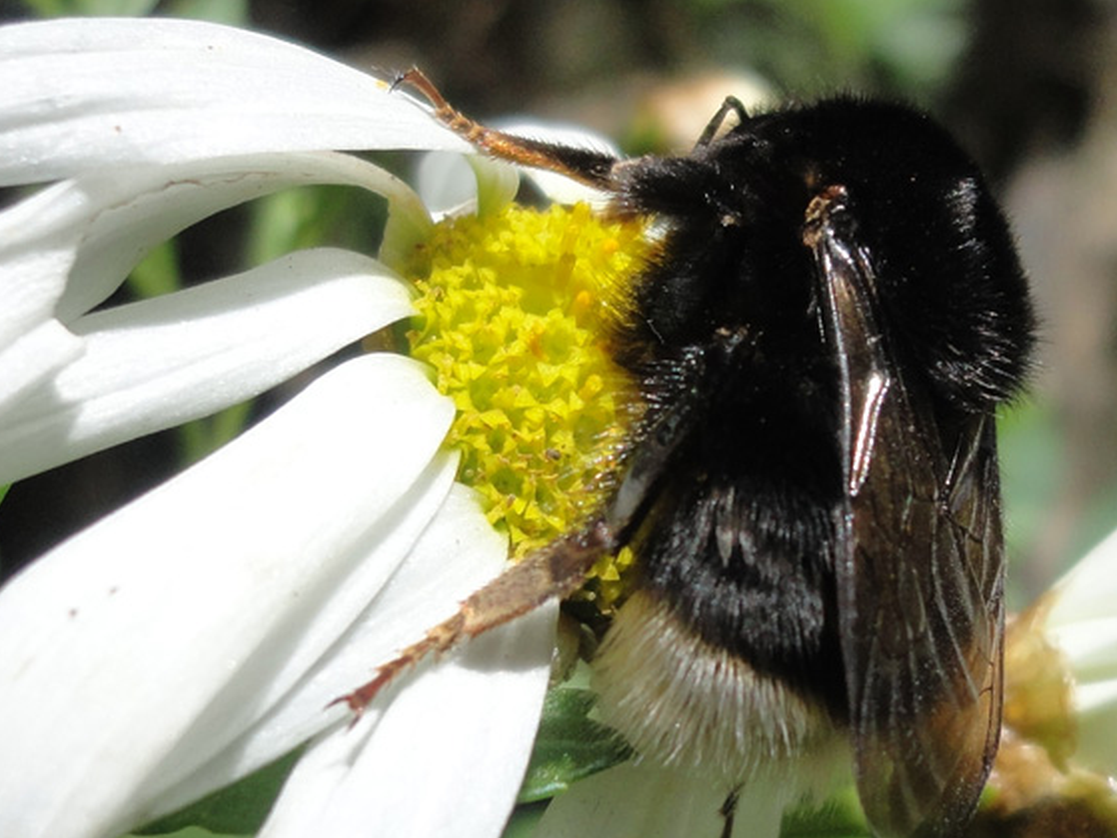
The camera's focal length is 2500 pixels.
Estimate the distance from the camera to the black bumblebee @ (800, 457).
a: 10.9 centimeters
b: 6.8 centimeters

b

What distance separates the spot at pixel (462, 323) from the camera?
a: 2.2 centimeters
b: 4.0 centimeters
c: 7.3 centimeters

c

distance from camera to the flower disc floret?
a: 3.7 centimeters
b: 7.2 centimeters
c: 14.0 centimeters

b

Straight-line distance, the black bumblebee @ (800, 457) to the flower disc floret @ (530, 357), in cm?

0.9 centimeters

